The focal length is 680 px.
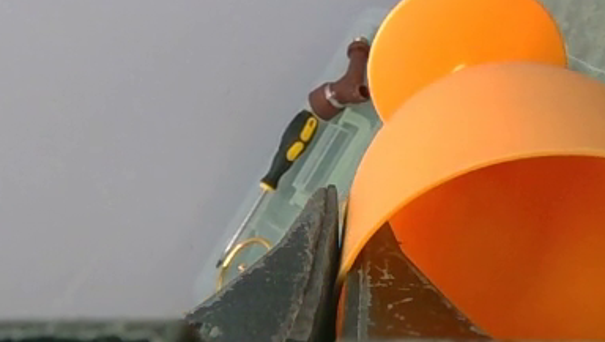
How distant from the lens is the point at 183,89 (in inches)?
31.09

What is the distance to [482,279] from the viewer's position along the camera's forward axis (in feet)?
0.531

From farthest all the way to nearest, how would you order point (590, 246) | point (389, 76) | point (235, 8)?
point (235, 8) → point (389, 76) → point (590, 246)

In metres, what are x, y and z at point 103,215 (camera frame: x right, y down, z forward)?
(-0.217, 0.047, 0.785)

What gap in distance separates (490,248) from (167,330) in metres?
0.136

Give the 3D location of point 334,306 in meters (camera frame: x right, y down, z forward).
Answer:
(0.005, 0.018, 0.095)

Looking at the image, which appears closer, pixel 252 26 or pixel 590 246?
pixel 590 246

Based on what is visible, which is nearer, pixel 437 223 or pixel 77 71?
pixel 437 223

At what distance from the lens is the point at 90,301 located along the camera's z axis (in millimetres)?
805

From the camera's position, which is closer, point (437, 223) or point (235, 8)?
point (437, 223)

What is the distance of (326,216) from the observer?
12.4cm

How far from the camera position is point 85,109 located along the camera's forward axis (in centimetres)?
74.6

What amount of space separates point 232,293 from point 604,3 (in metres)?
0.874

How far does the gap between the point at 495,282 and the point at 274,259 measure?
0.257ft

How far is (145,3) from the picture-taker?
744 millimetres

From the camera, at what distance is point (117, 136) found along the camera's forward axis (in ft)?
2.522

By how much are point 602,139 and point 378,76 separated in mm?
159

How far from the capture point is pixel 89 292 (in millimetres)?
801

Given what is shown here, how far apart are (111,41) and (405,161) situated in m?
0.676

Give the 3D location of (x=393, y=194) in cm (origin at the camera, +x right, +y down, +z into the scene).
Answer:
(1.4, 0.4, 10.5)

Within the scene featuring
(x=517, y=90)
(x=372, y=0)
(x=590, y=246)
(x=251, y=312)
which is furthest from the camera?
(x=372, y=0)

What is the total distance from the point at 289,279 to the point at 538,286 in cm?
8.8

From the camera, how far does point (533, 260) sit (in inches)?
6.36
